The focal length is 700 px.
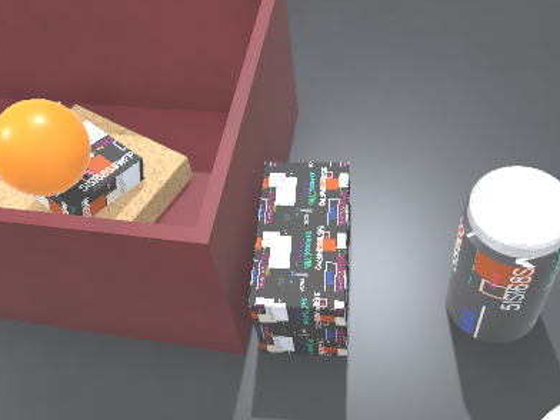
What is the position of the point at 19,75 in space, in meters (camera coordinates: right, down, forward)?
(-0.274, -0.141, 0.712)

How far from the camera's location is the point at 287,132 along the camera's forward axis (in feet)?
2.136

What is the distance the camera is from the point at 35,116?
1.685ft

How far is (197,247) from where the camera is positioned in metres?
0.426

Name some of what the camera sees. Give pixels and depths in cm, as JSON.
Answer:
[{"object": "jar", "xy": [509, 252], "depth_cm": 44.0}, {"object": "box", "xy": [303, 259], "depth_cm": 50.6}]

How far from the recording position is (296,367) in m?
0.550

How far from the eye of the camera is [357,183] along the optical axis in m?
0.644

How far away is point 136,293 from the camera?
50.1 centimetres

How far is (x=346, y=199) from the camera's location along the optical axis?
0.532 meters

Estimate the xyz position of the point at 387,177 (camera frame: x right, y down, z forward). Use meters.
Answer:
(0.098, -0.030, 0.644)

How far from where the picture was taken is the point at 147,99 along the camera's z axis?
70.8 cm

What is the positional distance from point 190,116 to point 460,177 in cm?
27.2
